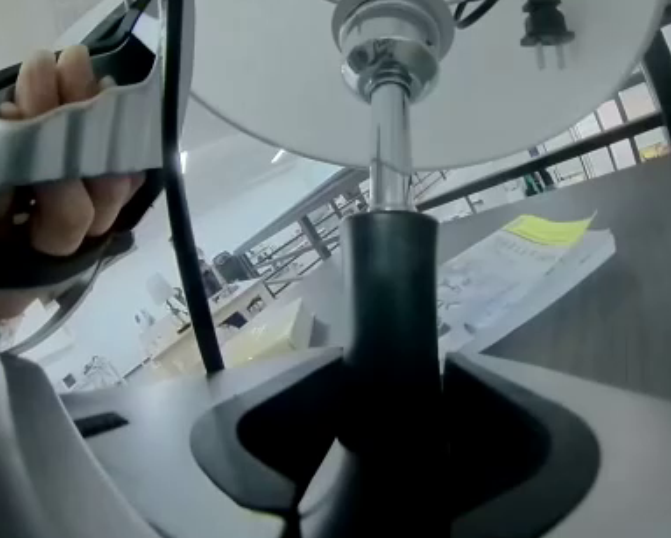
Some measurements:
I need to know: is the spot at pixel 645,272 over 6.2 centimetres from the camera? Answer: Yes
How much deeper does the spot at pixel 200,186 sit in the image than the spot at pixel 277,123? Report lengths in centimetres. Answer: 435.3
distance camera the spot at pixel 414,246
Report lengths in centimetres. Answer: 8.5
camera to the spot at pixel 163,225 distance pls
Report lengths in centimetres. Answer: 464.0
